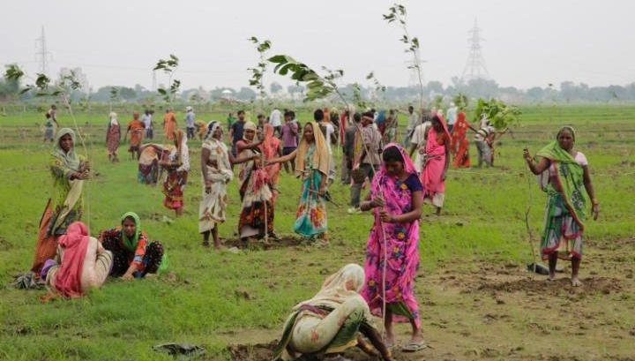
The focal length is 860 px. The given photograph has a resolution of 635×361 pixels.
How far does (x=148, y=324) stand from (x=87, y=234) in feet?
6.53

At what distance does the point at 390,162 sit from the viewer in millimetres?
6496

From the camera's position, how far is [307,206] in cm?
1186

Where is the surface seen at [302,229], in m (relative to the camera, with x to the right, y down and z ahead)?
(-0.20, 0.69, 11.96)

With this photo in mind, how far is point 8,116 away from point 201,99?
1280cm

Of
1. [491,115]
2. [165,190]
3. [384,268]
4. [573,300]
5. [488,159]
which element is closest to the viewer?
[384,268]

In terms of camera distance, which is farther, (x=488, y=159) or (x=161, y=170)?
(x=488, y=159)

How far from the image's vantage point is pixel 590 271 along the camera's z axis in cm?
1037

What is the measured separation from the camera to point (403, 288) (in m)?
6.55

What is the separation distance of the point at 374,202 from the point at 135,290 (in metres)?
3.02

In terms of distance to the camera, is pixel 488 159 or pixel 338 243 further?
pixel 488 159

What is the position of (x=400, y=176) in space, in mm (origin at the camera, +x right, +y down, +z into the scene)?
(638, -27, 6570)

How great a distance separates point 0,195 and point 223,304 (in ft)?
31.2

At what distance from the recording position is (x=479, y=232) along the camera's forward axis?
40.9 ft

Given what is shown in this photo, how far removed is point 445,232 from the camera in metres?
12.4

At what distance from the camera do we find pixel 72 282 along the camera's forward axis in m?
8.30

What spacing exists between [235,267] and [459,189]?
8.66 m

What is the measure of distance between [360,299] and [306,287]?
3.21 metres

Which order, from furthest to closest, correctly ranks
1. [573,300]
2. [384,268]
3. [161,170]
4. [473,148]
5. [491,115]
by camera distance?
1. [473,148]
2. [161,170]
3. [491,115]
4. [573,300]
5. [384,268]

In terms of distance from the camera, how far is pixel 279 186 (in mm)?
17578

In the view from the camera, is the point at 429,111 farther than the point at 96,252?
Yes

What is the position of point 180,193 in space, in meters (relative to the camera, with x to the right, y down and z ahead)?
(-2.23, 0.22, 13.98)

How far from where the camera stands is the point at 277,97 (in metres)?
58.9
